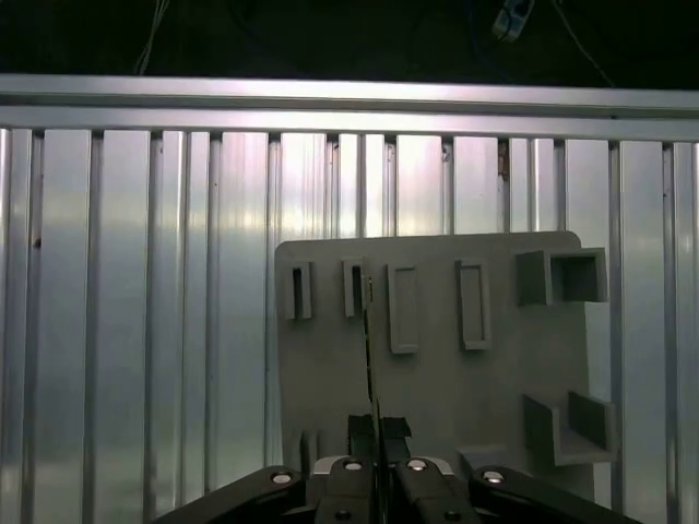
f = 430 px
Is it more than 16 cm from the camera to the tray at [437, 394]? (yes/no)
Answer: Yes
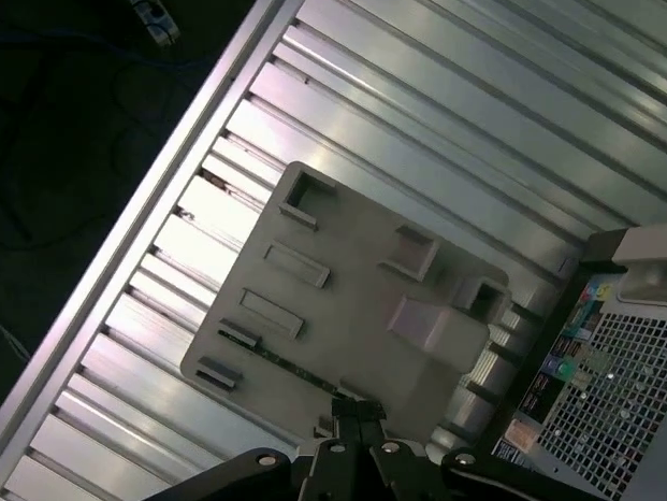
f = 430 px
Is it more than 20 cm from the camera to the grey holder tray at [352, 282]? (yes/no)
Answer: Yes
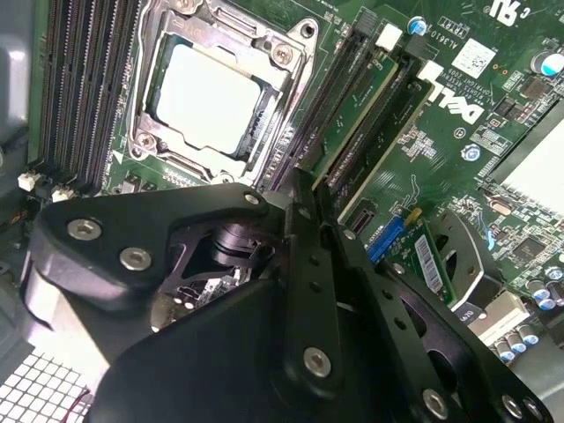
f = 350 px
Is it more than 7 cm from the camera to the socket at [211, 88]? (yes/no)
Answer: Yes
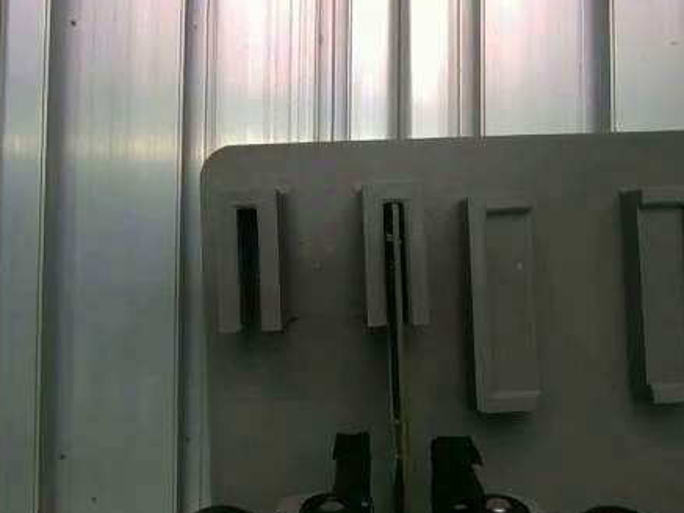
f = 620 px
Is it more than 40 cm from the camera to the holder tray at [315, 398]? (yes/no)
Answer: No
